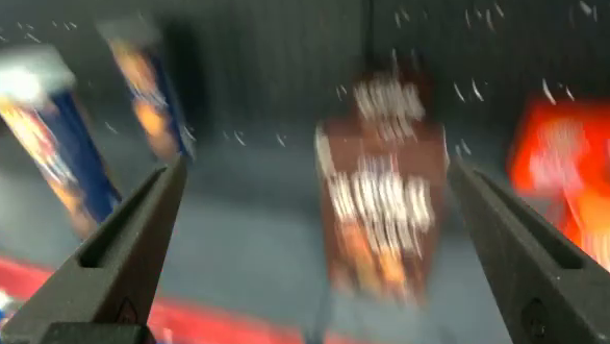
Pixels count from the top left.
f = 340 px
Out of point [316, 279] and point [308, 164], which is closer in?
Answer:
point [316, 279]
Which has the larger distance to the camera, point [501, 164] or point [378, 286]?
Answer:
point [501, 164]
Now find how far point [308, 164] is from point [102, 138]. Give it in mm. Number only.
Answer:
379
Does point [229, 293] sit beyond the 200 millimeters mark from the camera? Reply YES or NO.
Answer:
YES
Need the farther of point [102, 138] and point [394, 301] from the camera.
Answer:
point [102, 138]
